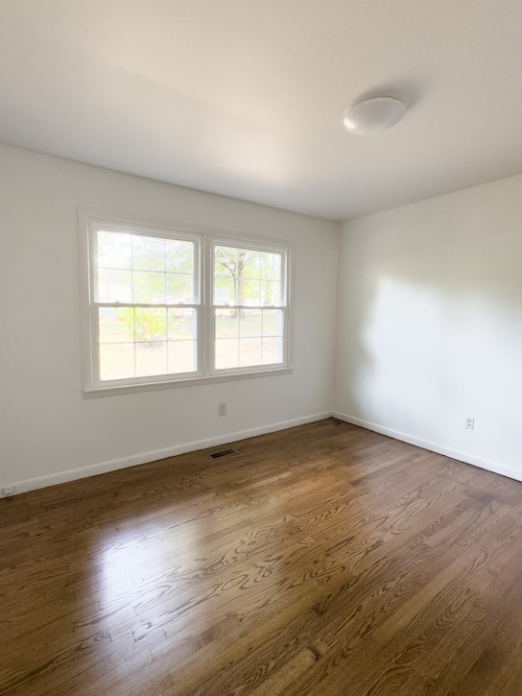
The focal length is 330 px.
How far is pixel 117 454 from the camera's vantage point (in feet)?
9.39

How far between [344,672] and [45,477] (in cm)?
234

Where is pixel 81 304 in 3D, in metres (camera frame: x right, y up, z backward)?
(-1.44, 0.35, -2.58)

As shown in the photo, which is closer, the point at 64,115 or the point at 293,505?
the point at 64,115

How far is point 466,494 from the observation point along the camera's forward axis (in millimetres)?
2654

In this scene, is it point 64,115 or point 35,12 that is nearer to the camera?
point 35,12

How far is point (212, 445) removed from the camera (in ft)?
11.2

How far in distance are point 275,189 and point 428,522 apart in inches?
115

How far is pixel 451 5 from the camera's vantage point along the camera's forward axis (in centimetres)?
123

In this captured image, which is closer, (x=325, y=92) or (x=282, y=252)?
(x=325, y=92)

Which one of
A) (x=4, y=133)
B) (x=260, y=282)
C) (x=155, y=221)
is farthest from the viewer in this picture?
(x=260, y=282)

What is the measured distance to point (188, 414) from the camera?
3.24m

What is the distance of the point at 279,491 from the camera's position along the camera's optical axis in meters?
2.61

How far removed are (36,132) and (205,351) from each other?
209 centimetres

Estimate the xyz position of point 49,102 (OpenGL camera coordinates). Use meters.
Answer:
(-1.17, 1.36, -1.74)

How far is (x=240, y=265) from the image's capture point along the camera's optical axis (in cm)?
348

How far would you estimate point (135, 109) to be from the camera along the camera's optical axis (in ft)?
5.96

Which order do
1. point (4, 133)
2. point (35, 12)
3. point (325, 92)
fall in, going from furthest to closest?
point (4, 133) > point (325, 92) > point (35, 12)

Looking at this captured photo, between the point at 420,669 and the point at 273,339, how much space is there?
9.49 feet

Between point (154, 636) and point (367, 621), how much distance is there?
3.05 feet

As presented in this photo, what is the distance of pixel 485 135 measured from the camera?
2166mm

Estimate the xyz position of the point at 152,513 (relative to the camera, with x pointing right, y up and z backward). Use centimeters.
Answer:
(-75, -112, -227)

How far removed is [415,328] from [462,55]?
2457 mm
